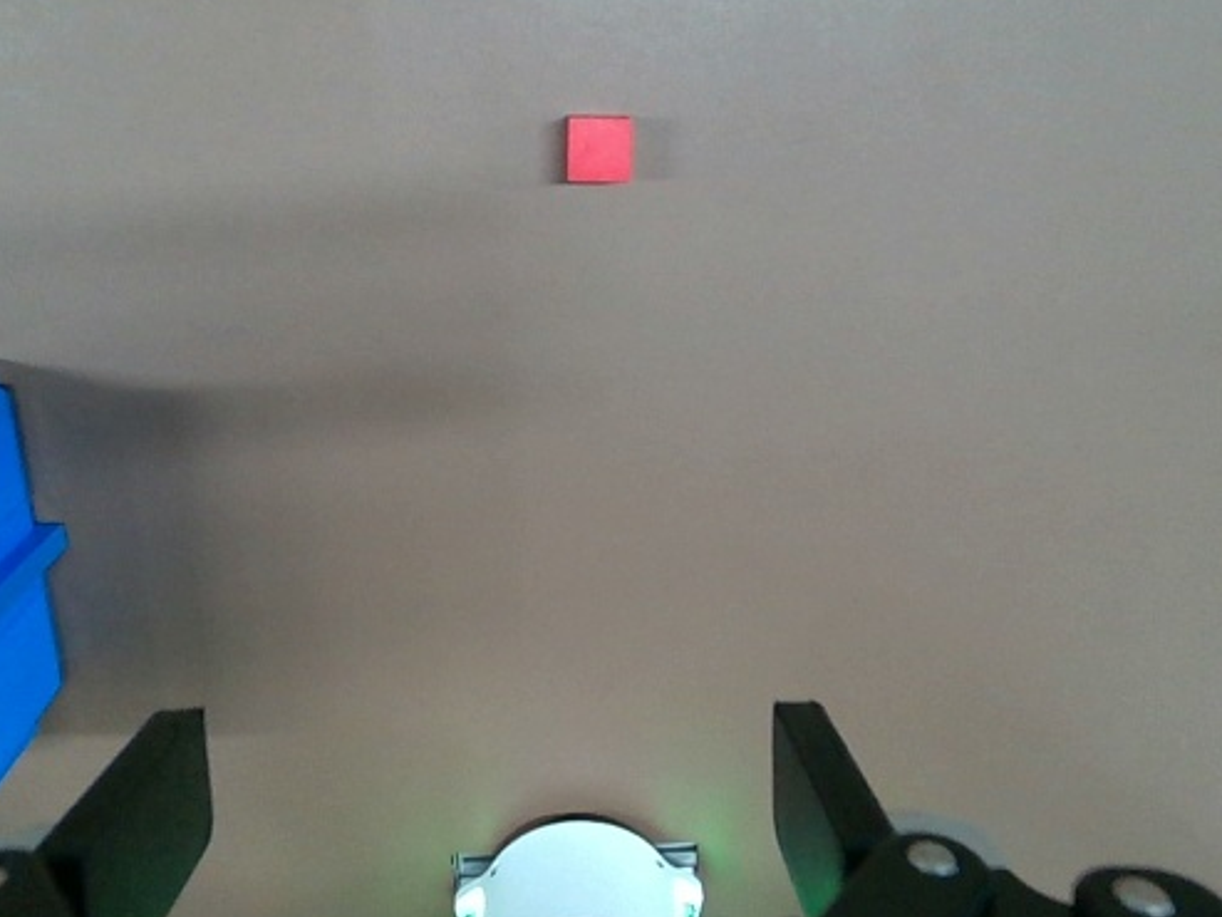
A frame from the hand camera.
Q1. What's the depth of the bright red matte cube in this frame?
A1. 53.1 centimetres

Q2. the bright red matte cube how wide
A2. 3.4 centimetres

